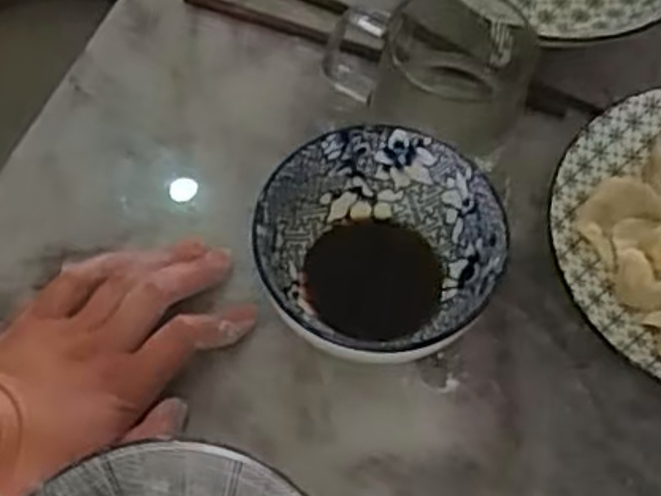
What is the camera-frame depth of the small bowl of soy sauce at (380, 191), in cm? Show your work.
Opposite edges: (251, 244), (509, 244)
Actual size across the view ~ 13.6 cm
Size in the image = 509 - 251 = 258 px
Focal length ~ 930 px
Depth = focal length * actual size / size in the image = 930 * 13.6 / 258 = 49.0 cm
